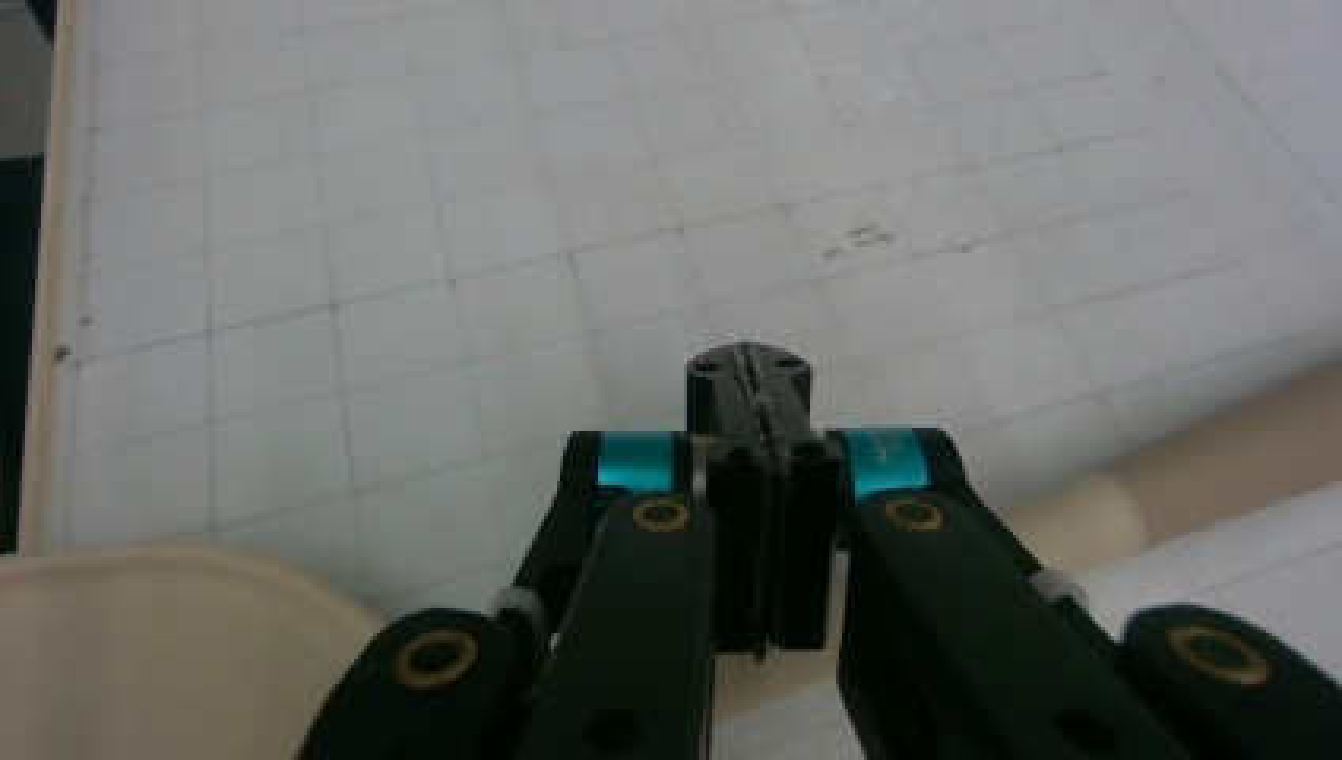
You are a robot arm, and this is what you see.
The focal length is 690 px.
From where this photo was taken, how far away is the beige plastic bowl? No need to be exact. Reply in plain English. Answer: I'd say 111 mm.
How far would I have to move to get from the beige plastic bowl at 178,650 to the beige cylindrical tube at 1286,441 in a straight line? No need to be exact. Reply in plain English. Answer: I'd say 196 mm.
